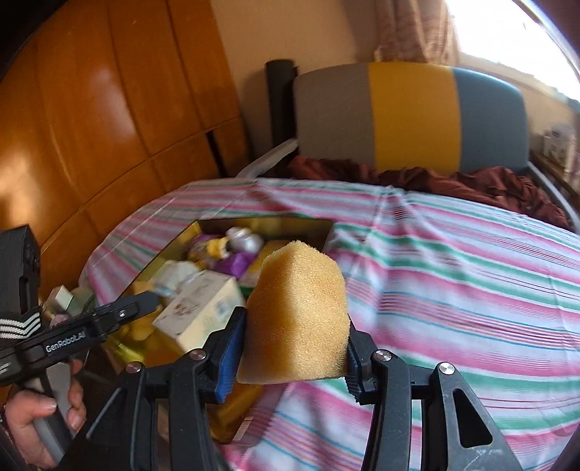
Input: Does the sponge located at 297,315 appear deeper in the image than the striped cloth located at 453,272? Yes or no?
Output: No
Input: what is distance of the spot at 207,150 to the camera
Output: 1096 millimetres
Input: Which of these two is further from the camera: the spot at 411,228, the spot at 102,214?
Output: The spot at 102,214
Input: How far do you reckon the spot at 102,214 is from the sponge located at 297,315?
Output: 955 millimetres
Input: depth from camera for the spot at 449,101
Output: 545 millimetres
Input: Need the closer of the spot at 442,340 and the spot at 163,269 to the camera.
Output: The spot at 442,340
